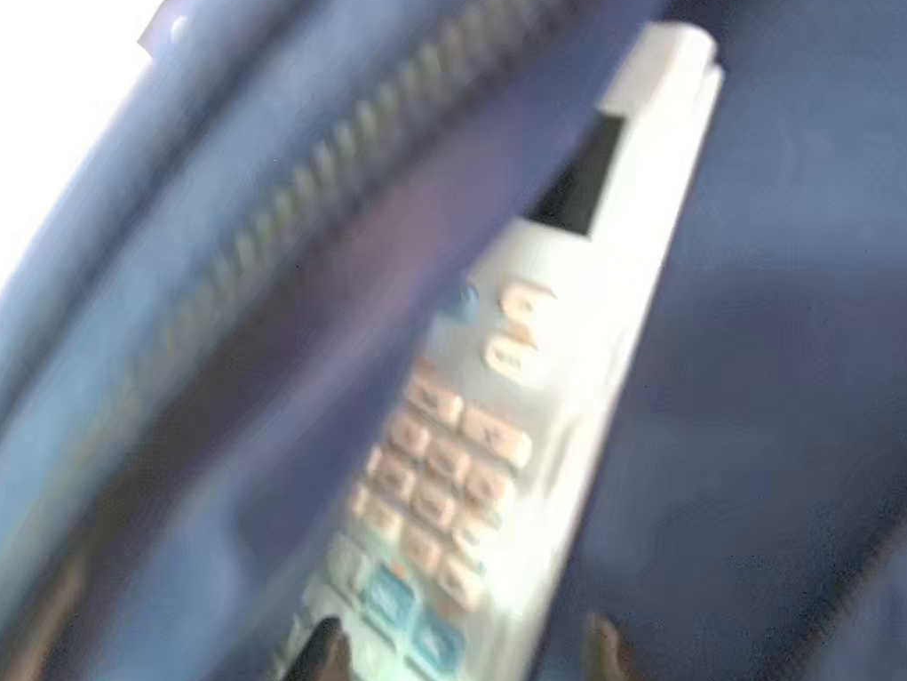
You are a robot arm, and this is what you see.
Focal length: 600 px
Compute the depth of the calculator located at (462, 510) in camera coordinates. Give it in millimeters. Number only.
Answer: 109
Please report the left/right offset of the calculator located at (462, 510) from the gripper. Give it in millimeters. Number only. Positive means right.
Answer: 2
